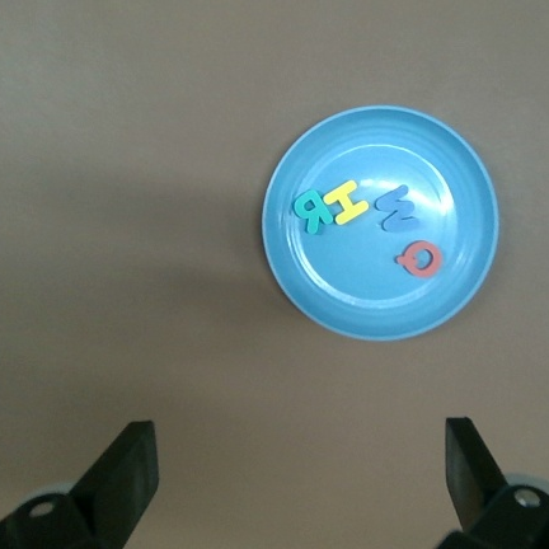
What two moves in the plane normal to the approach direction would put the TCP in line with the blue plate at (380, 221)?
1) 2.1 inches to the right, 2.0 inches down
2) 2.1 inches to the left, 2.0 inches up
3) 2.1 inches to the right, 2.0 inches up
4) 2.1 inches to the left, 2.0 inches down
3)
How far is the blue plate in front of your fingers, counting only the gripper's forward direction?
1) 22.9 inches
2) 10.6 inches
2)
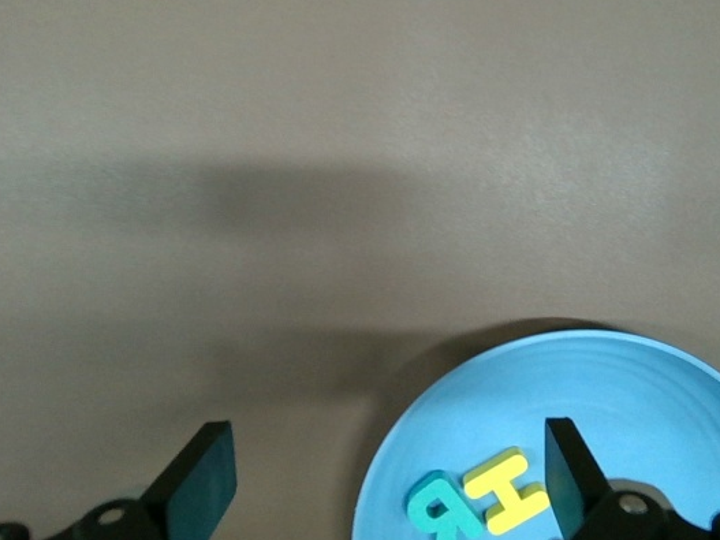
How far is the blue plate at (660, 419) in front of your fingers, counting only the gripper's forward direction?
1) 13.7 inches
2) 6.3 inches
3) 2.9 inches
3)
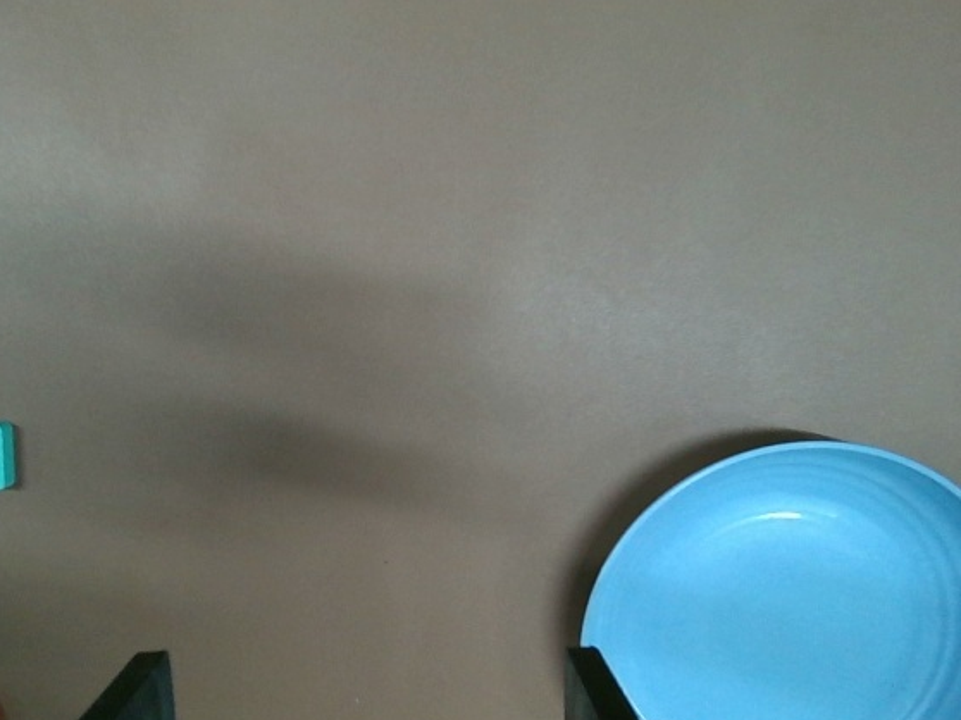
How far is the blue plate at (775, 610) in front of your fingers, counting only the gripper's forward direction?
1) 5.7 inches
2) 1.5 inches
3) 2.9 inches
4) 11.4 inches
1)
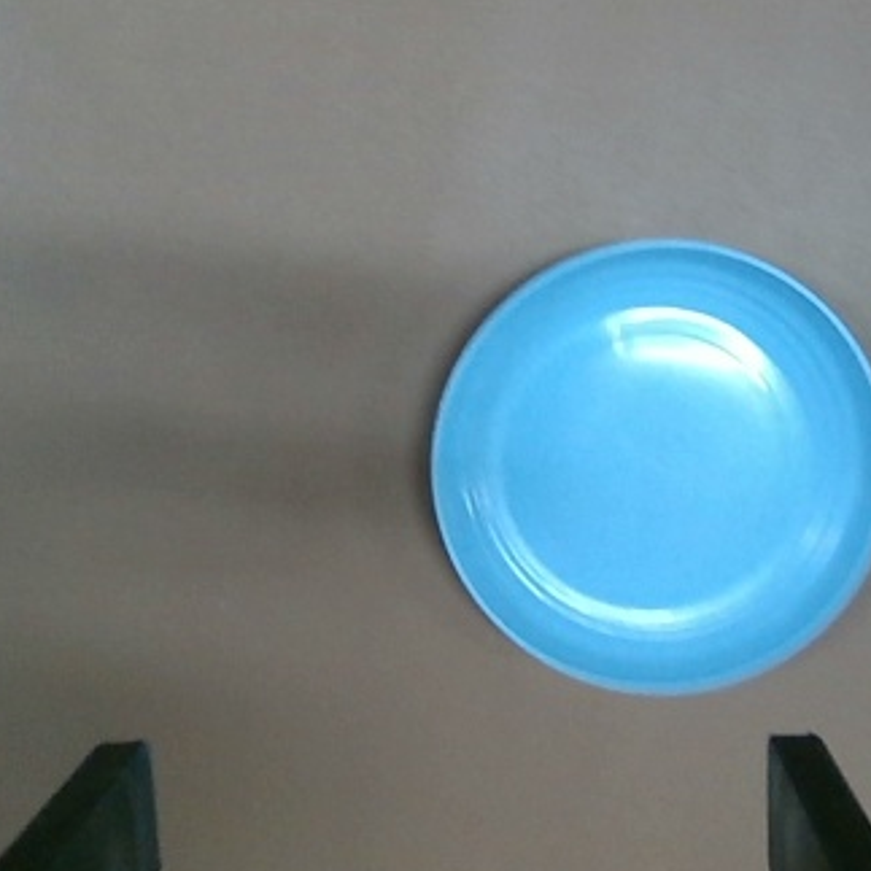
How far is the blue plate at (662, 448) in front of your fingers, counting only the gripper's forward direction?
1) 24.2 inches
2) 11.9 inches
2)
